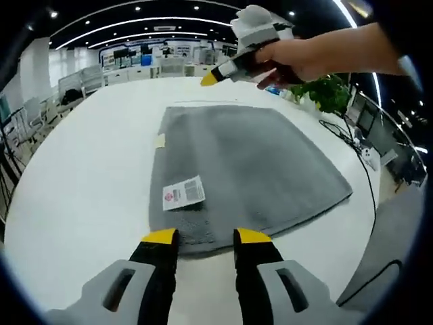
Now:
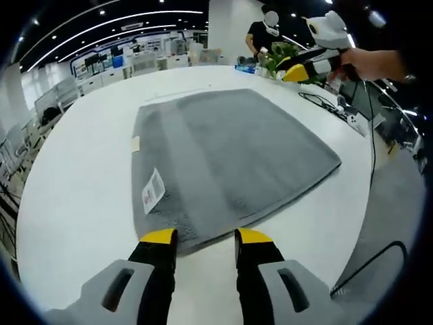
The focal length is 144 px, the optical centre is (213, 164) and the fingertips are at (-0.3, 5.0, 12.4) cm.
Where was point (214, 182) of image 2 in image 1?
[236, 192]
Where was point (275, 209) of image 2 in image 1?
[291, 226]
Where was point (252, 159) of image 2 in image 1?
[273, 177]
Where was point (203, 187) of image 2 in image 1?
[226, 195]
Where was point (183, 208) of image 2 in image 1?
[205, 212]
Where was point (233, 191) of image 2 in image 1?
[253, 203]
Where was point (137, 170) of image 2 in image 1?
[159, 167]
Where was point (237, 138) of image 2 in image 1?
[260, 155]
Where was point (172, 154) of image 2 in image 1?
[198, 158]
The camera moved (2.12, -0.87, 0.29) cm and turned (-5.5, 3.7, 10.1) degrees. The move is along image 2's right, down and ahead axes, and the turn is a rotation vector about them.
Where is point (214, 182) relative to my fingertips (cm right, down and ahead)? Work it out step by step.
Same point in image 1: (236, 192)
Lens distortion: small
Corrected for the turn = (236, 192) rotated by (5.5, -3.7, -10.1) degrees = (230, 174)
Shift in x = 230 - 214 = 16 px
Pixels from centre = 230 - 213 = 17 px
Depth = (focal length × move right - pixels from centre × move ahead) / shift = (144 × 2.12 - 17 × 0.29) / 16 = (305.28 - 4.93) / 16 = 300.35 / 16 = 18.8 cm
Right of the camera = (x - centre x) × depth / focal length = (214 - 213) × 18.8 / 144 = 0.1 cm
Down from the camera = (y - centre y) × depth / focal length = (182 - 164) × 18.8 / 144 = 2.4 cm
From the fingertips = (right, down, depth) - fingertips = (0.1, 2.4, 18.8) - (-0.3, 5.0, 12.4) = (0.4, -2.6, 6.4) cm
If I closed now, would that point be between the fingertips? no
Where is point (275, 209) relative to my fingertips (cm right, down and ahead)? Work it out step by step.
Same point in image 1: (291, 226)
Lens distortion: too large to triangulate
Depth by eye ≈ 15.7 cm
Right of the camera ≈ 7.6 cm
Down from the camera ≈ 5.4 cm
From the fingertips = (right, down, depth) - fingertips = (7.6, 5.4, 15.7) - (-0.3, 5.0, 12.4) = (7.9, 0.4, 3.3) cm
If I closed now, would that point be between the fingertips? no
